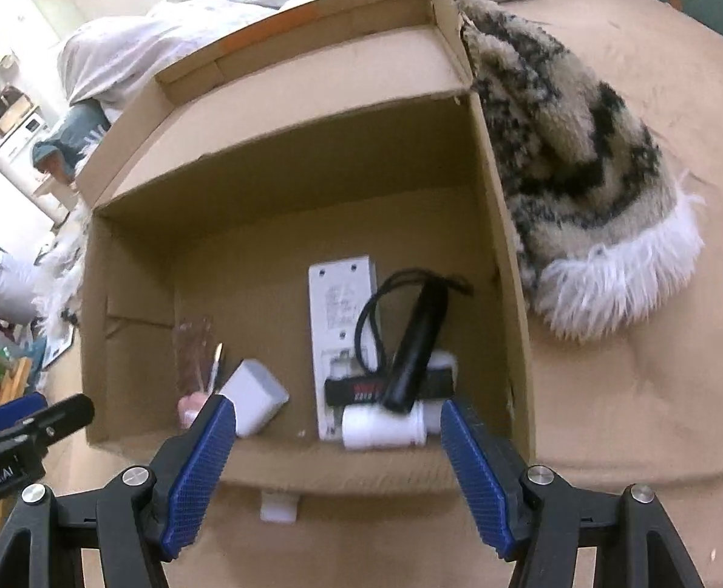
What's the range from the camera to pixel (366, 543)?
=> 198 mm
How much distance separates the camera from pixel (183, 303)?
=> 312 mm
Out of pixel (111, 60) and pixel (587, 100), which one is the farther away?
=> pixel (111, 60)
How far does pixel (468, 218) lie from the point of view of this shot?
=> 252 mm
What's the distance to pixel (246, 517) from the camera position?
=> 226 mm
